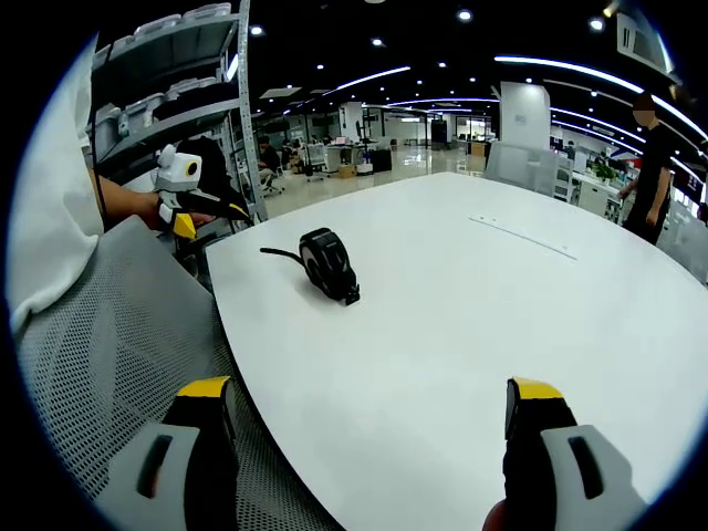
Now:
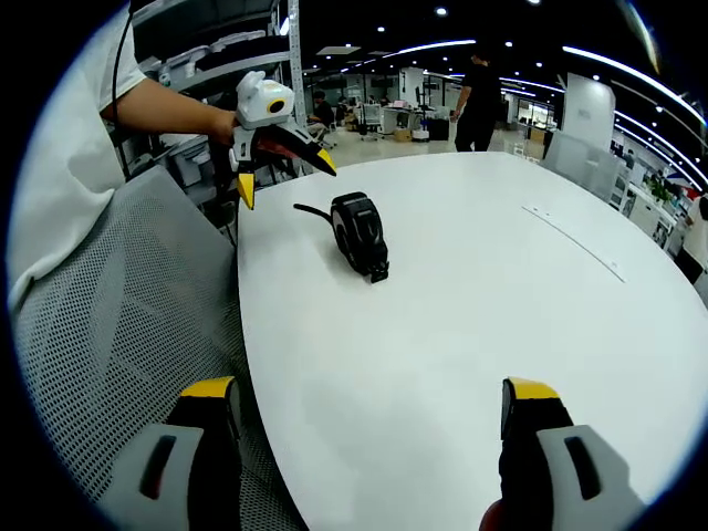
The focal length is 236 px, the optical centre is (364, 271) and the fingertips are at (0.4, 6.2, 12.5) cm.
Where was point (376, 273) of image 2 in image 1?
[349, 296]
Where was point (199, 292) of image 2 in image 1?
[187, 335]
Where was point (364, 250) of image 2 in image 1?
[335, 278]
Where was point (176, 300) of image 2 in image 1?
[167, 343]
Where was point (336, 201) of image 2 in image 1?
[305, 238]
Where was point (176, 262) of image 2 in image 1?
[161, 309]
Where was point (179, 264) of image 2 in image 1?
[164, 311]
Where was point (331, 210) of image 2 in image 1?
[300, 247]
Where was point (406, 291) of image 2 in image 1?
[380, 310]
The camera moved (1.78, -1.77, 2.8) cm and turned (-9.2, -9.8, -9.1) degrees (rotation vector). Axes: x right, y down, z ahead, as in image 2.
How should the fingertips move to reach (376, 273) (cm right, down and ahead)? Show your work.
In image 1: (349, 296)
Lens distortion: small
Without the rotation = (349, 296) rotated by (9.2, 9.8, 9.1) degrees = (389, 259)
Disparity in y = 259 - 273 = -14 px
Pixels from centre = 259 - 271 = -12 px
Depth = (focal length * move down - pixels from centre * move ahead) / disparity = (236 * (-1.77) - (-12) * 2.8) / (-14) = (-417.72 - (-33.6)) / (-14) = -384.12 / (-14) = 27.4 cm
Right of the camera = (x - centre x) * depth / focal length = (376 - 364) * 27.4 / 236 = 1.4 cm
Down from the camera = (y - centre y) * depth / focal length = (273 - 271) * 27.4 / 236 = 0.2 cm
From the fingertips = (right, down, depth) - fingertips = (1.4, 0.2, 27.4) - (0.4, 6.2, 12.5) = (1.0, -6.0, 14.9) cm
Between the fingers? no
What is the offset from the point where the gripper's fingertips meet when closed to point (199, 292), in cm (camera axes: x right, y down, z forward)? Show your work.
In image 1: (187, 335)
Lens distortion: too large to triangulate
Depth ~ 23.2 cm
Right of the camera ~ -19.8 cm
Down from the camera ~ 2.5 cm
From the fingertips = (right, down, depth) - fingertips = (-19.8, 2.5, 23.2) - (0.4, 6.2, 12.5) = (-20.2, -3.7, 10.7) cm
Between the fingers? no
